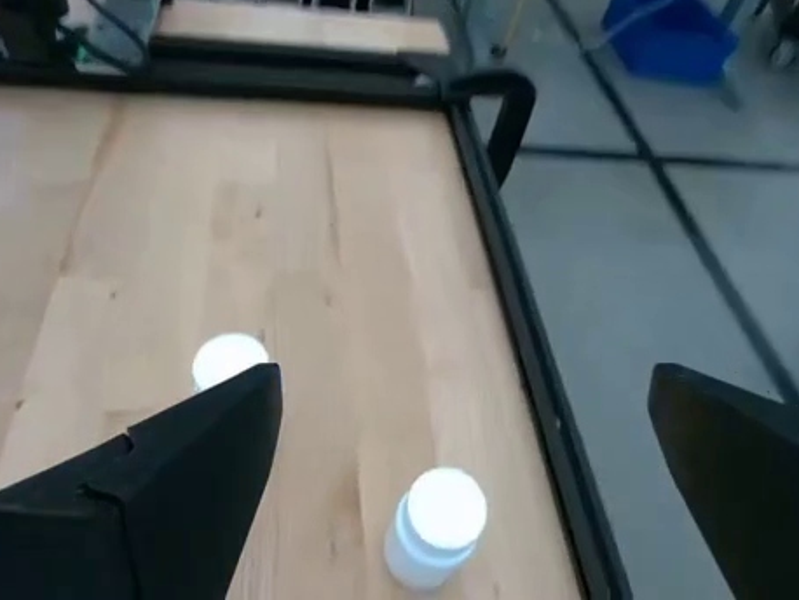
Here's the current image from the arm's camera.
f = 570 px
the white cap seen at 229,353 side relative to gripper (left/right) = Left
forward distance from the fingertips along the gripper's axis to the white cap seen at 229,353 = 16.1 centimeters
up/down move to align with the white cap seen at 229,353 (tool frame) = Down 7.5 centimeters
